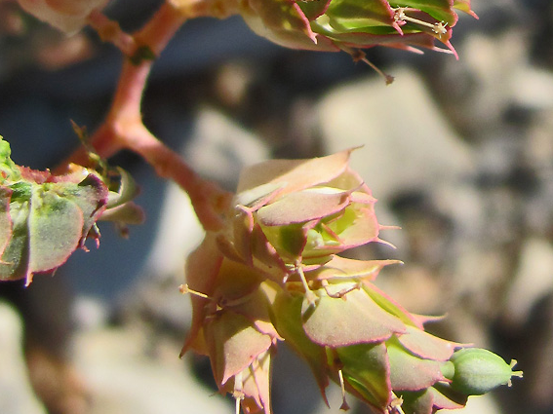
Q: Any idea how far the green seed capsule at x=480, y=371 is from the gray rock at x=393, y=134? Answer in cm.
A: 8.7cm
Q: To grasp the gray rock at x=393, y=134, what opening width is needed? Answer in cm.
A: 1.9cm
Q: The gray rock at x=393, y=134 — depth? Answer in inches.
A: 5.7in
